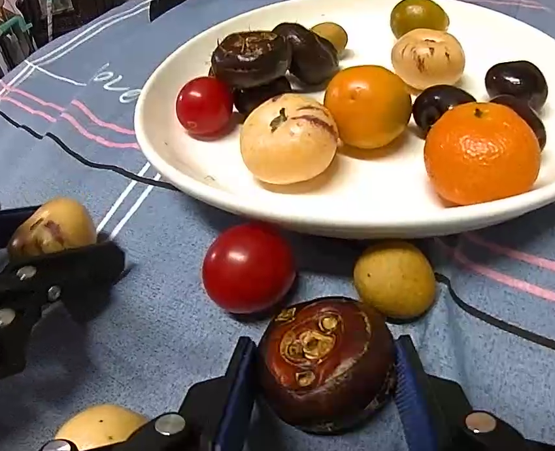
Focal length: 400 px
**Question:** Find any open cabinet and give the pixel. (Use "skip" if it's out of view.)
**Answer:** skip

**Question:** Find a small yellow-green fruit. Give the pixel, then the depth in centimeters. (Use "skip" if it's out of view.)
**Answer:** 395,280, 11.7 cm

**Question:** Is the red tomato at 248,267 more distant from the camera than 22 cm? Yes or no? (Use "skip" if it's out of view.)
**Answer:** no

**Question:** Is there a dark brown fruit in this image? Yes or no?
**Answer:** yes

